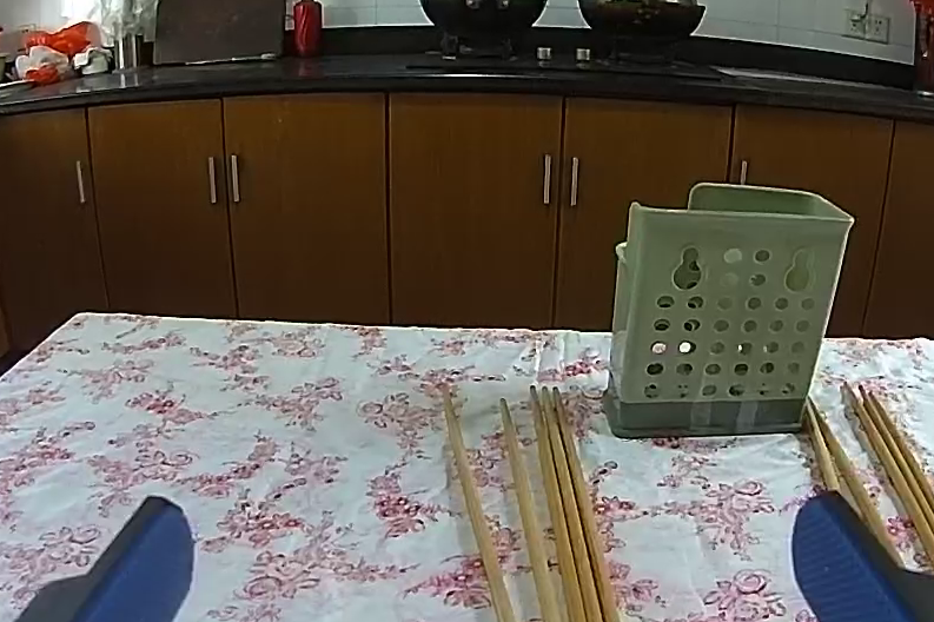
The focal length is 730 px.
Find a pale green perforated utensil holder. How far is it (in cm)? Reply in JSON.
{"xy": [726, 286], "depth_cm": 38.2}
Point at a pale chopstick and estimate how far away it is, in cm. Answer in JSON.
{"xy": [484, 536], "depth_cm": 32.6}
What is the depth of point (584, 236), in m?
1.550
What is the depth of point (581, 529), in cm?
33.2
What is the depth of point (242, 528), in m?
0.324
